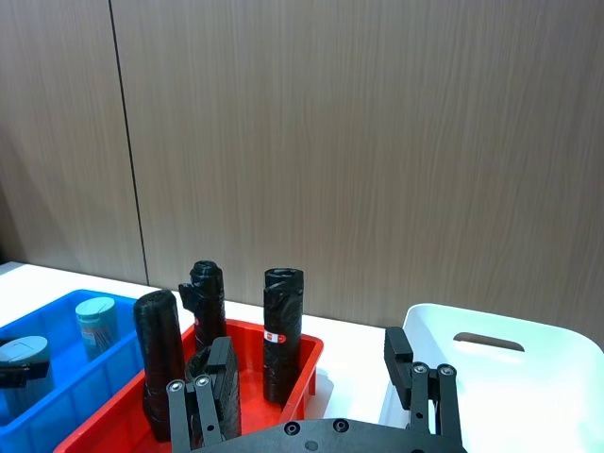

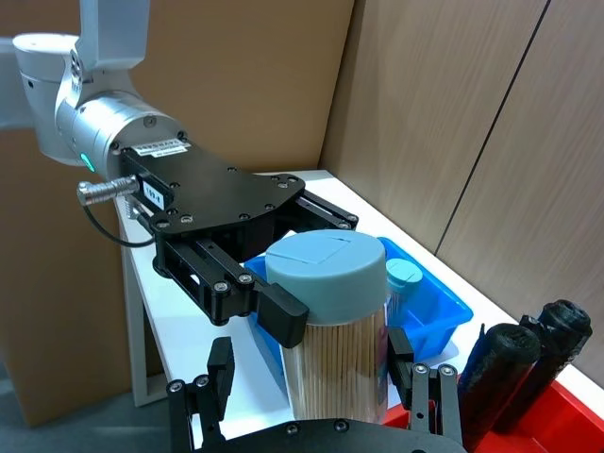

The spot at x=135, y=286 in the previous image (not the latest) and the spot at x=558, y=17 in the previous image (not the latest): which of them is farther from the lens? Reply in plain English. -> The spot at x=135, y=286 in the previous image (not the latest) is the more distant one.
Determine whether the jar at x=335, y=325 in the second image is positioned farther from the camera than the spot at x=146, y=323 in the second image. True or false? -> False
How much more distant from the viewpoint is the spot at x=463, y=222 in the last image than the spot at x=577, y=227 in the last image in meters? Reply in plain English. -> Around 0.145 m deeper.
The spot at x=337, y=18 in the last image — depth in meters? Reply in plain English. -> It's 0.762 m away.
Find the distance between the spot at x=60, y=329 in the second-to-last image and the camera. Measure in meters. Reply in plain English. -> The depth is 0.542 m.
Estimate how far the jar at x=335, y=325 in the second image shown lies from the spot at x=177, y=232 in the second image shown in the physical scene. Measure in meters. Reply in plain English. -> approx 0.074 m
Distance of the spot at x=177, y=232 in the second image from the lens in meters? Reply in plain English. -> Around 0.153 m.
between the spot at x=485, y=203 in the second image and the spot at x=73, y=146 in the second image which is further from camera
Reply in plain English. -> The spot at x=485, y=203 in the second image is the more distant one.
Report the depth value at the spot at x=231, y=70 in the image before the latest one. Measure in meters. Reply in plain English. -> Looks like 0.565 m.
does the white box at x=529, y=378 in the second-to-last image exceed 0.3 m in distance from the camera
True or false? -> True
